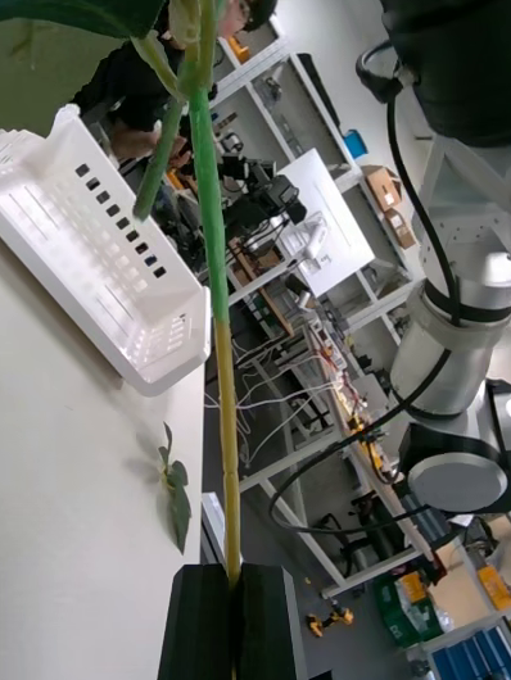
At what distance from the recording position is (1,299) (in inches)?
20.47

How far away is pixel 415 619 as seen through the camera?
4406 mm

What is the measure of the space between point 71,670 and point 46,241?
510 mm

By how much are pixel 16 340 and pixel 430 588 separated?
17.859ft

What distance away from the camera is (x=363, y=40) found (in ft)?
17.29

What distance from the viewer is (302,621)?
2.73m

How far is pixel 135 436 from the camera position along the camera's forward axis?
62.6 cm

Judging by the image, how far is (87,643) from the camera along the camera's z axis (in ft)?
1.27

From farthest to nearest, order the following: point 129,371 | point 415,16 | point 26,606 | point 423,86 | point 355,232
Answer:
point 355,232, point 129,371, point 26,606, point 423,86, point 415,16

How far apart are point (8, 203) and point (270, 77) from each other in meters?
5.31

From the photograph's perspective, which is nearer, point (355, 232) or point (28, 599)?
point (28, 599)

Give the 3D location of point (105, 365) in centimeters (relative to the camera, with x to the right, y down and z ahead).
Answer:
(-19.6, 3.2, 65.4)

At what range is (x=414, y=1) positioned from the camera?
0.22 meters

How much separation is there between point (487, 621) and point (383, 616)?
0.82 meters

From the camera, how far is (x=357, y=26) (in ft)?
17.09

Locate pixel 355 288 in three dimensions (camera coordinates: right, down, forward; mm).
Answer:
(1182, -626, 6055)

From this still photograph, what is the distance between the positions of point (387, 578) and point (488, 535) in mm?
1352

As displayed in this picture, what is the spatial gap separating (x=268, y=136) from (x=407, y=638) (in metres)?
4.98

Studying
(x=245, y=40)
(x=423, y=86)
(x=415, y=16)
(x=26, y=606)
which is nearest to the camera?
(x=415, y=16)

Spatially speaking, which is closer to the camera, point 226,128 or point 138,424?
point 138,424

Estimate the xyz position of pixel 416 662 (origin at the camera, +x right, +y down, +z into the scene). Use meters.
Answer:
(1.316, 2.647, 4.195)

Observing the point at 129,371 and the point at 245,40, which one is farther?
the point at 245,40

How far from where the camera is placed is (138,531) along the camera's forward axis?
0.52 metres
